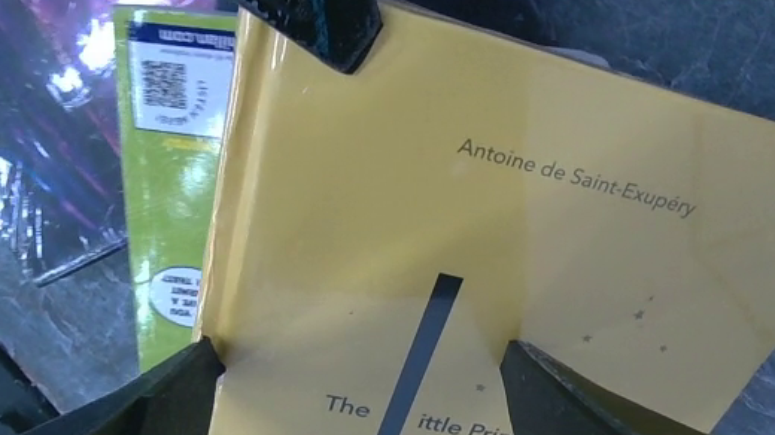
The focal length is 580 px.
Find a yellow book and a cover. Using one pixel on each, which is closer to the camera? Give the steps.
Yellow book: at (470, 195), depth: about 13.2 cm
Cover: at (176, 55), depth: about 15.4 cm
Compare the depths: 13.2 < 15.4
Answer: yellow book
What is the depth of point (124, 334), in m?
0.256
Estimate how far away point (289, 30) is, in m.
0.108
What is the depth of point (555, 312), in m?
0.146
